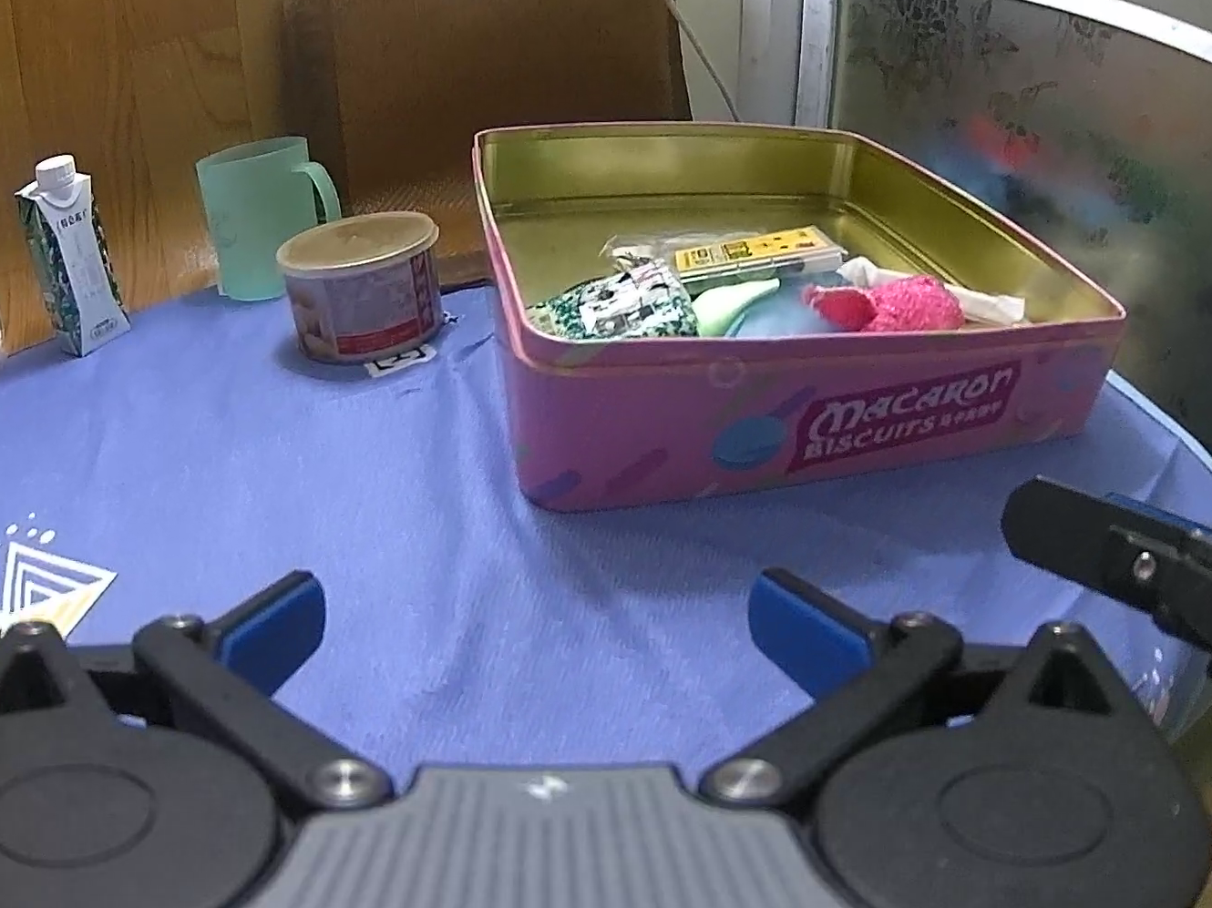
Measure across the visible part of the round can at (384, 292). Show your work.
Physical size: about 7.5 cm
Edge pixels: (290, 307), (438, 285)
Size in the image = sqrt((438 - 290)^2 + (307 - 285)^2) = 150 px
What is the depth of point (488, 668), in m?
0.19
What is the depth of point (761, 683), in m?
0.18
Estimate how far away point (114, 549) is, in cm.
22.2
